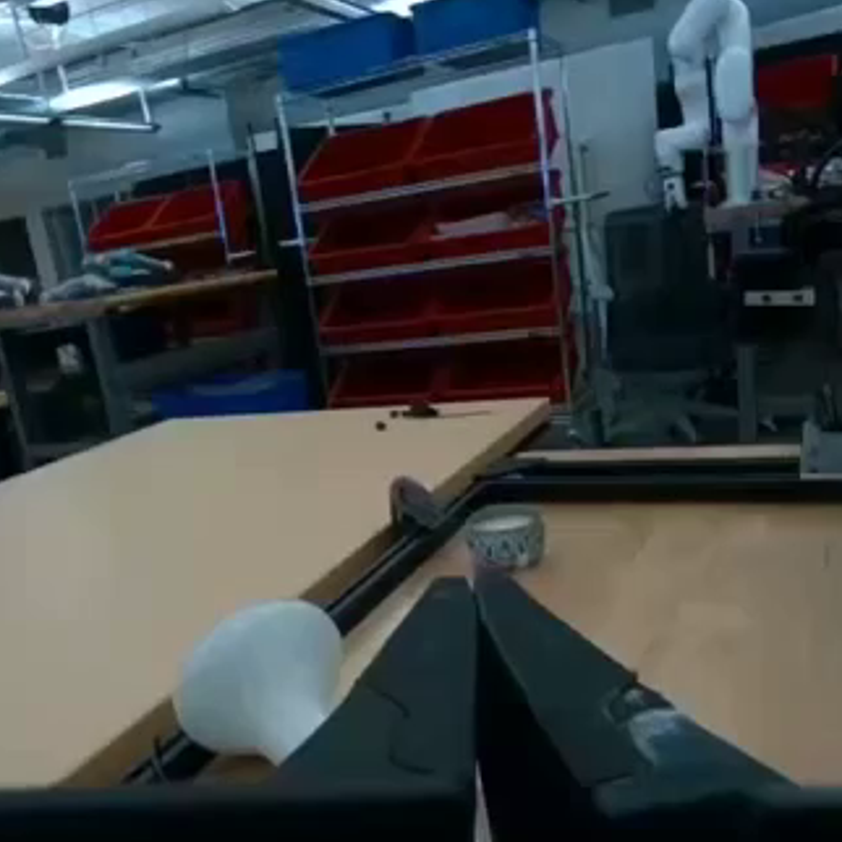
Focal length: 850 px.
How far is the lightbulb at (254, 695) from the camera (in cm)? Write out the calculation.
Physical size ≈ 7.6 cm
Endpoints: (244, 751), (272, 602)
Size in the image = √((272 - 244)² + (751 - 602)²) = 152 px
Distance from the camera = focal length · physical size / size in the image = 850 · 7.6 / 152 = 42.5 cm
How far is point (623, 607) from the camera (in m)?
0.57
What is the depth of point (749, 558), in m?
0.63
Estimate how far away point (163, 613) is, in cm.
67.2
